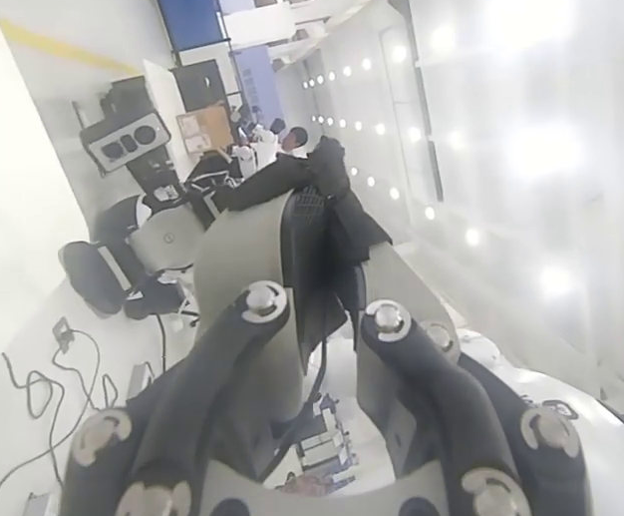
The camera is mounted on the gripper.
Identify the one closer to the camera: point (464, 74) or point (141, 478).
point (141, 478)

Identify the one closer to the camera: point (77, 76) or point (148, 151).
point (148, 151)

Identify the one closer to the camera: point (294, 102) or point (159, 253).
point (159, 253)

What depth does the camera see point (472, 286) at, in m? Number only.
6.72

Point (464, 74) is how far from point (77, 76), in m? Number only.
4.98

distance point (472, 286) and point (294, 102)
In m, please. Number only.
4.10

